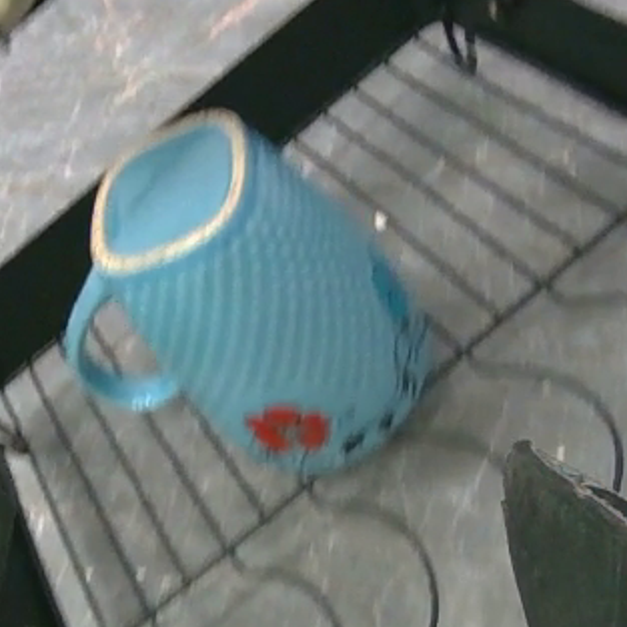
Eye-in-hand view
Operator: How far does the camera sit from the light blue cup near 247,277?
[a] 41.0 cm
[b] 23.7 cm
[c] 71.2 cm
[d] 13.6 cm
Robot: b
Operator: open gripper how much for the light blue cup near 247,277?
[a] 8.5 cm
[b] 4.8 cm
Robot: a
